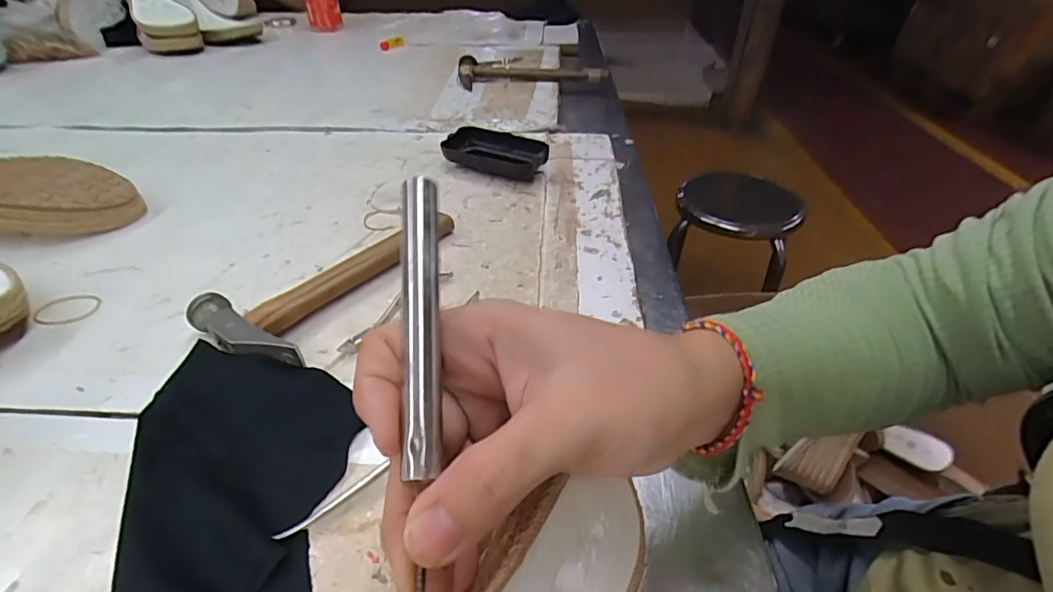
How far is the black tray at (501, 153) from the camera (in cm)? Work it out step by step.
Opposite edges: (442, 140), (544, 164)
Physical size ≈ 10.9 cm
Size in the image = sqrt((544 - 442)^2 + (164 - 140)^2) = 105 px
Focal length ≈ 520 px
Depth = focal length * physical size / size in the image = 520 * 10.9 / 105 = 54.0 cm
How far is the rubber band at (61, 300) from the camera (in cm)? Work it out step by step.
Opposite edges: (32, 319), (102, 301)
Physical size ≈ 5.2 cm
Size in the image = sqrt((102 - 32)^2 + (319 - 301)^2) = 72 px
Depth = focal length * physical size / size in the image = 520 * 5.2 / 72 = 37.6 cm
